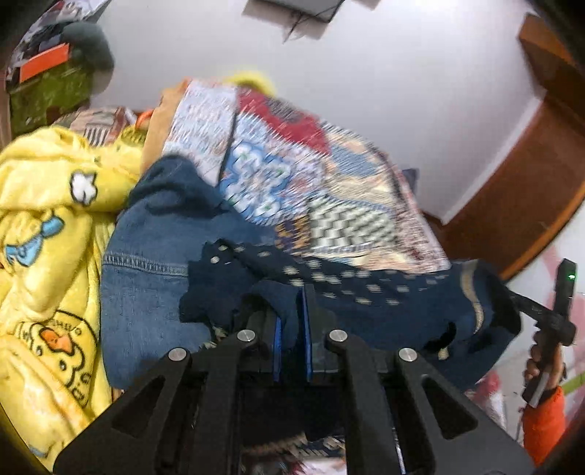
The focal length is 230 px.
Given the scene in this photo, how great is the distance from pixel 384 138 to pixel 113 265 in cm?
148.5

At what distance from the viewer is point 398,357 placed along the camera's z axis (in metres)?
0.061

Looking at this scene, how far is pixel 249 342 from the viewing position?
71 mm

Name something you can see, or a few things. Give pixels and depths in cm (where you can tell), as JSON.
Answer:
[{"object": "yellow duck-print blanket", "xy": [44, 234]}, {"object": "patchwork bed quilt", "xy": [293, 175], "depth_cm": 40.4}, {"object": "large navy garment", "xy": [366, 292], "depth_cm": 20.3}]

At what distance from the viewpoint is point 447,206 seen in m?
1.826

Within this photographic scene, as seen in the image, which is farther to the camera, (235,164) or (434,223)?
(434,223)

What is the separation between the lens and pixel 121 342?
139 mm

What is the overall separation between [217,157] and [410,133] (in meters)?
1.400

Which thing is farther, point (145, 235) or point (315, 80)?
point (315, 80)

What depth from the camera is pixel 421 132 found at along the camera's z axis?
1.215 m

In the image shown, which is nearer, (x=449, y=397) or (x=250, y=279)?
(x=449, y=397)

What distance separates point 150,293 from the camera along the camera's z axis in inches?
7.12

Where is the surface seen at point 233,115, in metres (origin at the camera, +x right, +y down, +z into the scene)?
(-0.101, -0.204, 0.330)

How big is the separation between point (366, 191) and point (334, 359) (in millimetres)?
407

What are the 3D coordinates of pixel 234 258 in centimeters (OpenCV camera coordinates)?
(-6.4, 2.5, 24.0)

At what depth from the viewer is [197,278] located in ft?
0.709

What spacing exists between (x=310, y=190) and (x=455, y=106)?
4.865 feet

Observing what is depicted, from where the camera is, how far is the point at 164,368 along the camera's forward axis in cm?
5.3
